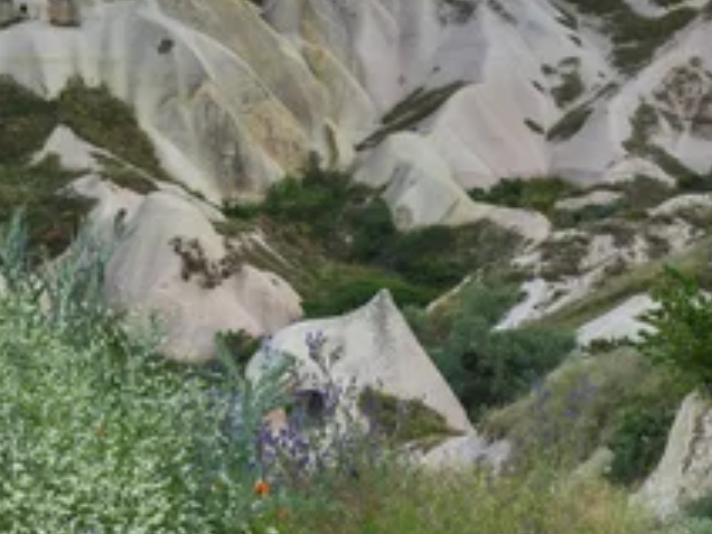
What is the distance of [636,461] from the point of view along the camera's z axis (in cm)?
2601

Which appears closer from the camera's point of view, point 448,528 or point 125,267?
point 448,528

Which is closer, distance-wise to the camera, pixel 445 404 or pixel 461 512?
pixel 461 512

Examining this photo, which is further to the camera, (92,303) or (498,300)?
(498,300)

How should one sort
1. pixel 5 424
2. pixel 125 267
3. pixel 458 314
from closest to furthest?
pixel 5 424, pixel 458 314, pixel 125 267

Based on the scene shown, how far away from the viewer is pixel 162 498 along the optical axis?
22.5 feet

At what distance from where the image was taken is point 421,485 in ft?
27.2

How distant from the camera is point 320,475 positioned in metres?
8.14

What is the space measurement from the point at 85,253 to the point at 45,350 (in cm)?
65

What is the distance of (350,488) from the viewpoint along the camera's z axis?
812 centimetres

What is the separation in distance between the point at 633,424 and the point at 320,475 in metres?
18.8

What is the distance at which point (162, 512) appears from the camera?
6.80 meters

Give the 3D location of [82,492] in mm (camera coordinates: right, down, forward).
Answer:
(-869, 719, 6639)

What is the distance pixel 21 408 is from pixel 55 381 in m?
0.25

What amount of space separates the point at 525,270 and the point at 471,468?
65292 millimetres

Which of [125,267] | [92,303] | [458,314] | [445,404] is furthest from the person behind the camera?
[125,267]

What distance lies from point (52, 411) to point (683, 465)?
690 inches

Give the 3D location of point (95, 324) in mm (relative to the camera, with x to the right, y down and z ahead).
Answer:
(-999, 220, 8003)

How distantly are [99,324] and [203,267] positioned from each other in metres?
67.5

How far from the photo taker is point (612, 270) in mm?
70957

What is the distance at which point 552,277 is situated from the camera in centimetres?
7257

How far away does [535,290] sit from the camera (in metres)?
70.7

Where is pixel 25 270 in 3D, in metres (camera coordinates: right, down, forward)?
(-1.24, 0.01, 7.82)
